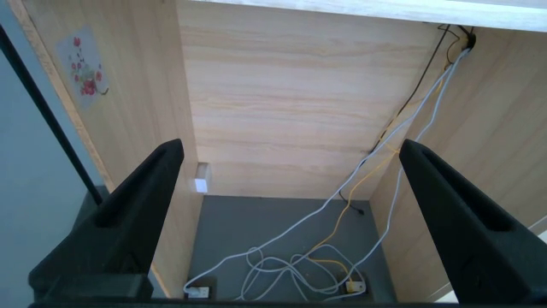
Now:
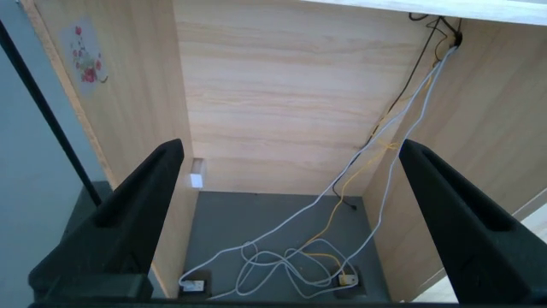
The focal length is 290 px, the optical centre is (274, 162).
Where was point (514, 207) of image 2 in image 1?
[533, 218]
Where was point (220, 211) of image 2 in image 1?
[225, 216]
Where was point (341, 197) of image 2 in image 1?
[348, 201]
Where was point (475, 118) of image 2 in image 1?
[489, 124]
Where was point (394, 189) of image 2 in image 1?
[403, 194]
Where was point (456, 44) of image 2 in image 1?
[469, 47]
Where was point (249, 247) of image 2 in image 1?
[254, 253]
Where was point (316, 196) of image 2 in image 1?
[323, 200]
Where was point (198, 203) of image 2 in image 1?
[203, 207]
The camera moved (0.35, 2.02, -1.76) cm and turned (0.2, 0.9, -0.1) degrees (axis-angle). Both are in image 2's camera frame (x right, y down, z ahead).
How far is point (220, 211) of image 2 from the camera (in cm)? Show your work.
Match in image 1: (225, 216)
Lens distortion: small
Without the rotation = (225, 216) rotated by (-0.2, -0.9, 0.1) degrees = (220, 217)
Parallax in y = 217 − 211 = 6 px, too small to triangulate
Estimated depth ≈ 114.8 cm
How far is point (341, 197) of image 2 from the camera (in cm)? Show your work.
Match in image 1: (348, 201)
Lens distortion: small
Without the rotation = (348, 201) rotated by (-0.2, -0.9, 0.1) degrees = (343, 202)
Parallax in y = 202 − 197 = 5 px, too small to triangulate
Estimated depth ≈ 123.9 cm
